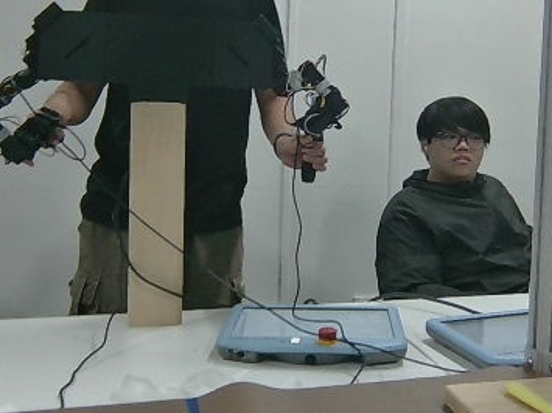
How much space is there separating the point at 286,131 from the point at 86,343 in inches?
24.95

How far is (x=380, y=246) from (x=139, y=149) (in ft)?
2.870

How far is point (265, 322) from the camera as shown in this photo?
4.063 feet

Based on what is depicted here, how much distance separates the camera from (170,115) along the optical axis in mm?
1277

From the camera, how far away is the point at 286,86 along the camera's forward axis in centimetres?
135.1

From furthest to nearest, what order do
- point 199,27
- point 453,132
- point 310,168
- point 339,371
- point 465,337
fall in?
point 453,132, point 310,168, point 199,27, point 465,337, point 339,371

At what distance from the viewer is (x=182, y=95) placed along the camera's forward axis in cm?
127.7

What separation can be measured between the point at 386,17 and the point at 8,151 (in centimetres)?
167.5

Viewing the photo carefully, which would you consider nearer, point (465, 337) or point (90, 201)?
point (465, 337)

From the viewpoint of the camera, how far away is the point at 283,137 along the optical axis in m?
1.582

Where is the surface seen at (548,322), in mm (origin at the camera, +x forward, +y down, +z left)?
(765, 124, -290)

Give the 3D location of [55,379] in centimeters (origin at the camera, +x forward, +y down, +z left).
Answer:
(105.6, 24.1, 30.7)

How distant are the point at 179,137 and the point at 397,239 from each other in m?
0.817

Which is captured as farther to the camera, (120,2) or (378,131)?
(378,131)

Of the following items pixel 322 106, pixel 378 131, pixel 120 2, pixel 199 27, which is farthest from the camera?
pixel 378 131

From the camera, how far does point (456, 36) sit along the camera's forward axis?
2.756m

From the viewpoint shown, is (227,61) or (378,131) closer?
(227,61)

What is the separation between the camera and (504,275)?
72.65 inches

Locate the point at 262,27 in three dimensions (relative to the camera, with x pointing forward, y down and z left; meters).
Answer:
(1.281, -0.322, 0.025)

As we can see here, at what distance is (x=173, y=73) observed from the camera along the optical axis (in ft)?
4.158

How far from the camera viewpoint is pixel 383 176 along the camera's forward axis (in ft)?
9.047

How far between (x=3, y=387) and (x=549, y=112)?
79.5 centimetres

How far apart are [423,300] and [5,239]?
1.608 meters
